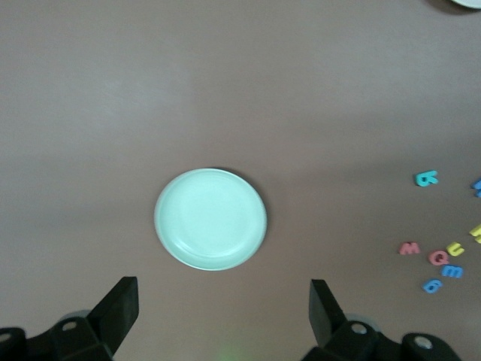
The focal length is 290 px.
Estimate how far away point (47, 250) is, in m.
0.575
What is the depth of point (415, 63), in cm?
48.7
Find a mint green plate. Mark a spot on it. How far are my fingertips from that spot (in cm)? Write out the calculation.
Where the fingertips would meet: at (224, 293), depth ≈ 16.4 cm
Mint green plate: at (209, 217), depth ≈ 55.2 cm
Ahead = object depth - fingertip depth = 55.2 - 16.4 = 38.8 cm
Right of the fingertips ≈ -5.3 cm
Down from the fingertips ≈ 0.2 cm
Straight-line distance = √(ahead² + right² + down²) = √(38.8² + (-5.3)² + 0.2²) = 39.2 cm
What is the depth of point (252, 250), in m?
0.547
